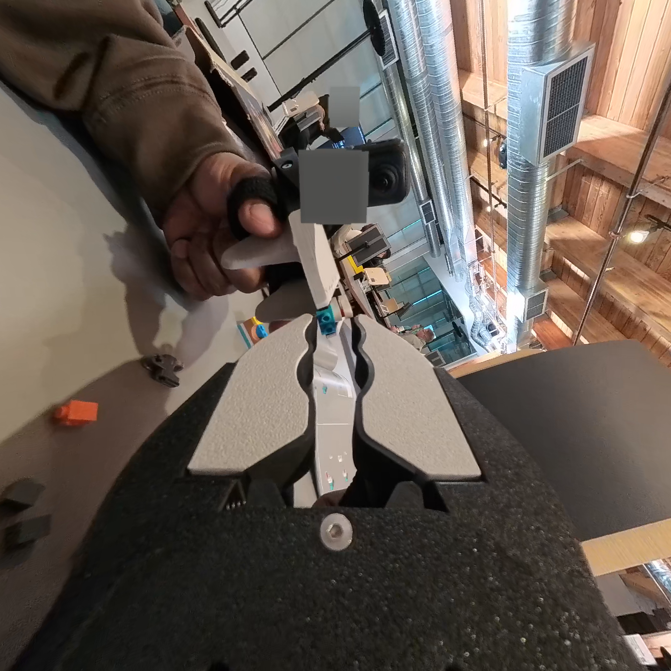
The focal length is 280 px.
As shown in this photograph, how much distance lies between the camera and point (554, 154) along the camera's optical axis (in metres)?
2.427

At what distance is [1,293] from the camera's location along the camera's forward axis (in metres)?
0.120

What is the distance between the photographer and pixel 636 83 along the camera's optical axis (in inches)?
89.50

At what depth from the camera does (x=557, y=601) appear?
1.70 inches

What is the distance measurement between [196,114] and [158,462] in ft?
0.766

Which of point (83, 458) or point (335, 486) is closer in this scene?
point (83, 458)

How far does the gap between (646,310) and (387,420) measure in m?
4.130

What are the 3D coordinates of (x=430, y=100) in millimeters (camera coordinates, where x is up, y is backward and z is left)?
(3693, -4423, -1491)

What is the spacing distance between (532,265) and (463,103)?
9.342 feet

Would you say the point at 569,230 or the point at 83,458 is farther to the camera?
the point at 569,230

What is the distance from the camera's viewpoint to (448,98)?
13.013ft

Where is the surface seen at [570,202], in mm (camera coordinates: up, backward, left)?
(1685, -3568, -2974)

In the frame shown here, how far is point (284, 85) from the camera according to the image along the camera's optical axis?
459.6 centimetres

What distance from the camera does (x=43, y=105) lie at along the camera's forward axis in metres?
0.184

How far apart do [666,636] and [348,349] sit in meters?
6.122

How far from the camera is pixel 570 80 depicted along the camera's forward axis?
201.7 cm

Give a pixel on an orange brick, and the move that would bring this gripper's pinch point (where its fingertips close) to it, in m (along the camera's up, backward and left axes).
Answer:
[76, 412], offset (-0.040, 0.027, 0.108)

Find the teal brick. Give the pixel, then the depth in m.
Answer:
(326, 323), 0.139 m

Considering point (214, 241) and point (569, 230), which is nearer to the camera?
point (214, 241)
